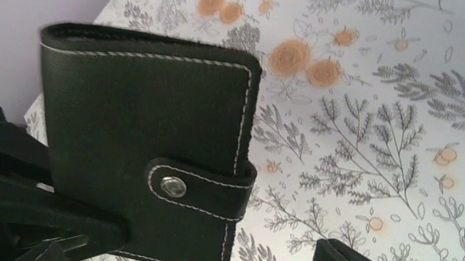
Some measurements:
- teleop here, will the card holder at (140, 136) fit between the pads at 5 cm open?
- no
